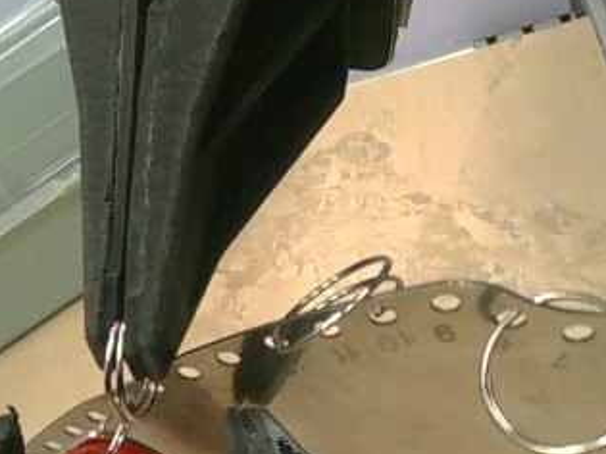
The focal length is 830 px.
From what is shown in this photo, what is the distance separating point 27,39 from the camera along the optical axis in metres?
0.555

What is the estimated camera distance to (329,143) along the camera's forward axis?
2.331 feet

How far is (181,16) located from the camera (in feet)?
0.407

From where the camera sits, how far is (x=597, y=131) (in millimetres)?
607

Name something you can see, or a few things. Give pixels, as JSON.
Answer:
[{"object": "small split ring", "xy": [131, 385]}]

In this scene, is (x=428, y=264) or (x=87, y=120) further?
(x=428, y=264)

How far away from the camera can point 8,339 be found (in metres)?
0.650

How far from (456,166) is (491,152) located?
26 mm

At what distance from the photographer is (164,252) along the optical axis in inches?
5.08

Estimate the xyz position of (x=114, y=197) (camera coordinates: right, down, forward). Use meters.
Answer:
(-0.030, -0.005, 0.130)

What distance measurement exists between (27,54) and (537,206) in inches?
14.09

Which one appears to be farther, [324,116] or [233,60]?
[324,116]

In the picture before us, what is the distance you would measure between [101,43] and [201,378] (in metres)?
0.061

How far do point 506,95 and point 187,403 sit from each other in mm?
567

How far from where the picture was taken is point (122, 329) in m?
0.132

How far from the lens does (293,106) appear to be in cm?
16.5

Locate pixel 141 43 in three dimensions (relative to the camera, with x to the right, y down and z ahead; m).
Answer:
(-0.025, -0.028, 0.127)

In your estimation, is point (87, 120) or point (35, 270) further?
point (35, 270)
